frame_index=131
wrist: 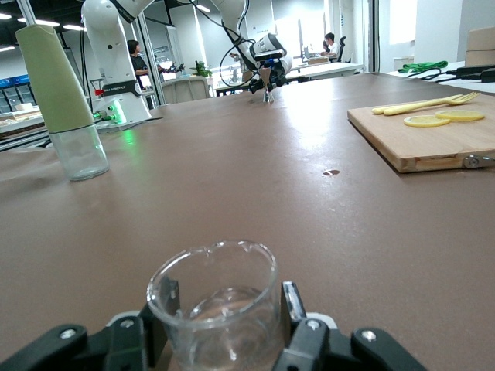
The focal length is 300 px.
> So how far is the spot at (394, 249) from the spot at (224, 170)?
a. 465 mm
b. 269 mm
b
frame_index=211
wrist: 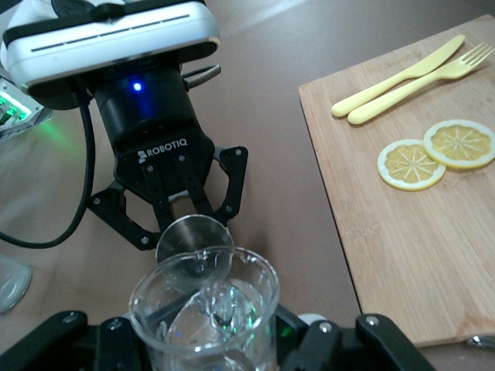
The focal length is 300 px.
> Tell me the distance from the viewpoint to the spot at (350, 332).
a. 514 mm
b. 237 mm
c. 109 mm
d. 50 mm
c
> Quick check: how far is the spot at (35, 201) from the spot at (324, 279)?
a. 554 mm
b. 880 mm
a
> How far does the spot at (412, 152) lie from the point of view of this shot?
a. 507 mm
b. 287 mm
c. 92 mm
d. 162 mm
b
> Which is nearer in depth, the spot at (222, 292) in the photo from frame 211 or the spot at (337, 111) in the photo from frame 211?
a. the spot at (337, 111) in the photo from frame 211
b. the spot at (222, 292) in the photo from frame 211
b
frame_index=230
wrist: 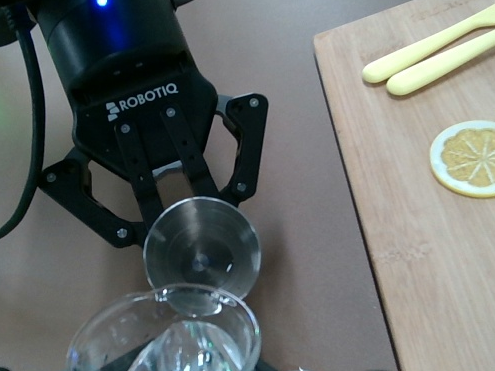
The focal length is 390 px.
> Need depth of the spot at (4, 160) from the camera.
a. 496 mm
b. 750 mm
a
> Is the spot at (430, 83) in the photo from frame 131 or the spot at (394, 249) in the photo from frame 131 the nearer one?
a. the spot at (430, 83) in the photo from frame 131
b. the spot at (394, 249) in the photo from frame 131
b
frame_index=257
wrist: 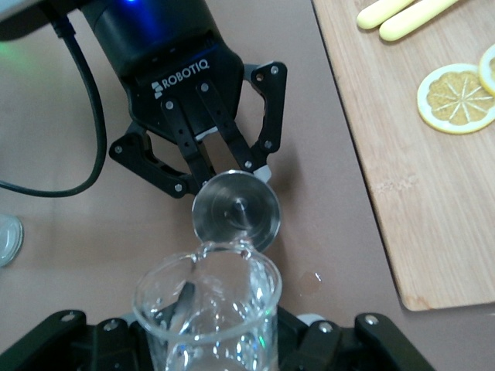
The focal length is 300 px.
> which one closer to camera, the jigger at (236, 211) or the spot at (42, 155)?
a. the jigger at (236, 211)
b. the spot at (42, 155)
a
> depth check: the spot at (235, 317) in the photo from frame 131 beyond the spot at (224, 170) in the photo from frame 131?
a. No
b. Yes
a
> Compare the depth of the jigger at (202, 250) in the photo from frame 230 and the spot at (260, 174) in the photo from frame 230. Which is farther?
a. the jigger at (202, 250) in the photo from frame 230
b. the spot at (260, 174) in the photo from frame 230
b
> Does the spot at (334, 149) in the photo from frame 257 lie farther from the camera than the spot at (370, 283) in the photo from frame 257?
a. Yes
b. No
a
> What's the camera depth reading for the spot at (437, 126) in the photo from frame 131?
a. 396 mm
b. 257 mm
a
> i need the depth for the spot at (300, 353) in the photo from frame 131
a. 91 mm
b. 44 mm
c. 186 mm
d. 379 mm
a
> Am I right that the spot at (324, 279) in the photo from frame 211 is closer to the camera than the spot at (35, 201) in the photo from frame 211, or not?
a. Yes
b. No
a
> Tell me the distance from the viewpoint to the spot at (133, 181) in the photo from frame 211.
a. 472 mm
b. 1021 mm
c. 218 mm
c
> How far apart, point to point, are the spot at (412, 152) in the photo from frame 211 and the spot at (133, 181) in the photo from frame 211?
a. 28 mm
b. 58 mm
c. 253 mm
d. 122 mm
c
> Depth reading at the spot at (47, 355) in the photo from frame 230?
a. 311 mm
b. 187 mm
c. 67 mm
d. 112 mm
a
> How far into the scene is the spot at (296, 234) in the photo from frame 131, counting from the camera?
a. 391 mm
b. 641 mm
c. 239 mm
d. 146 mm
c
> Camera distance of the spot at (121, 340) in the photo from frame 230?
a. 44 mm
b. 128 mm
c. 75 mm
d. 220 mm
b
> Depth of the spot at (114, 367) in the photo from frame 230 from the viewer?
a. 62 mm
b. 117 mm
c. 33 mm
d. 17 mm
b
